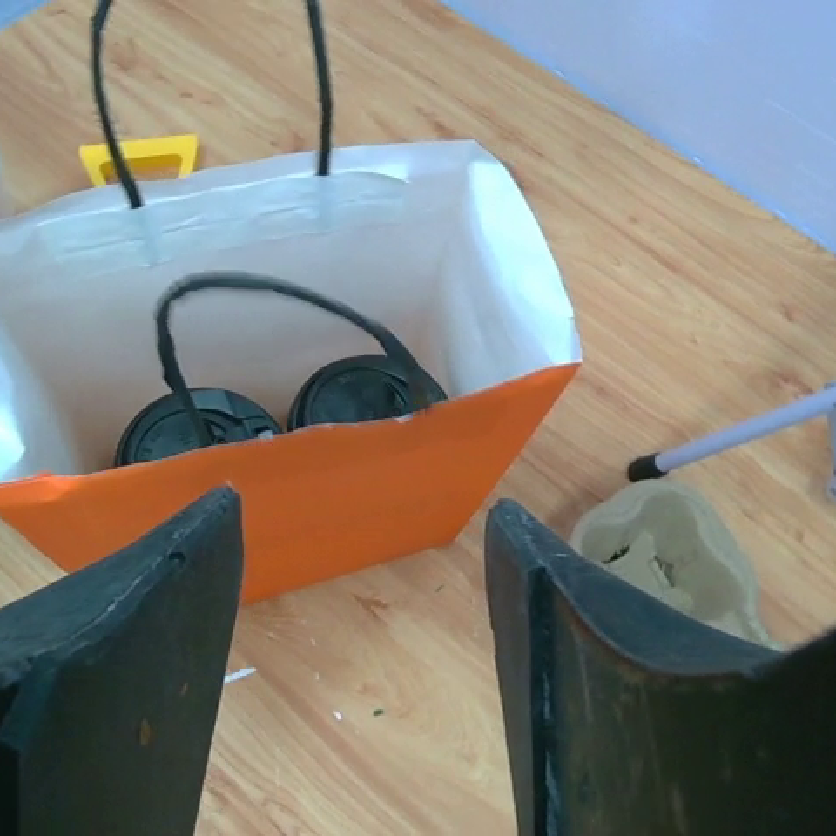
- Measure how far the black lid at (354, 392) is from the gripper's fingertips. A rough figure will do.
- Straight-line range from the fingertips to the black lid at (354, 392): 0.26m.
- Measure how far the orange paper bag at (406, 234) is from the gripper's fingertips. A rough figure will do.
- Straight-line range from the fingertips to the orange paper bag: 0.22m.
